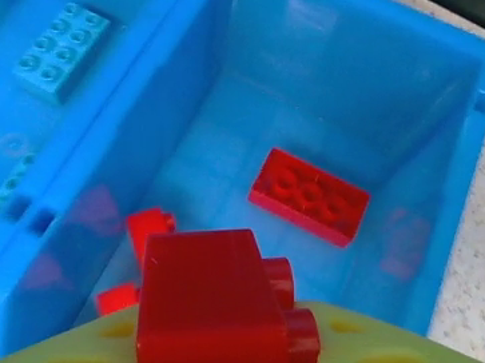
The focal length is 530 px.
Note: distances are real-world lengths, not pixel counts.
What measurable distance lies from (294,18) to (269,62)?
4.5 cm

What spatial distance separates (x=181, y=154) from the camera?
32.8 cm

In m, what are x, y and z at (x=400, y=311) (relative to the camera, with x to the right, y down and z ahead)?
(0.060, 0.049, 0.206)

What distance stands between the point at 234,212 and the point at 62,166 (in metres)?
0.135

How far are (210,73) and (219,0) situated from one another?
0.065m

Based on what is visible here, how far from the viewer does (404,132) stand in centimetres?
30.9

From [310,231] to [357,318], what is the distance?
9.05 inches

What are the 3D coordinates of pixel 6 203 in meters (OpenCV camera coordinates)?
(-0.090, 0.008, 0.195)

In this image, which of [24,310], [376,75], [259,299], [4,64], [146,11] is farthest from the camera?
[4,64]

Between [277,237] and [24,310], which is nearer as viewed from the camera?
[24,310]

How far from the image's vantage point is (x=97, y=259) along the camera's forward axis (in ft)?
0.896

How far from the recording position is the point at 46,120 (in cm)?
32.3

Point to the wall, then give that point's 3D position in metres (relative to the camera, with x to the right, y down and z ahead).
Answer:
(133, 98), at (-0.046, -0.035, 0.217)

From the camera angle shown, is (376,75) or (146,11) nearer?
(146,11)

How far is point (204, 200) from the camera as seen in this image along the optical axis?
1.047 feet

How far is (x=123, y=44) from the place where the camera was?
227 mm

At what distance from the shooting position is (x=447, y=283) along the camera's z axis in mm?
325

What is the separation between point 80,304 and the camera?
0.941 ft

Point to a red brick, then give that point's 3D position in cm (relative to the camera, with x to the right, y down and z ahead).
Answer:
(212, 325), at (-0.4, 1.8, 6.7)
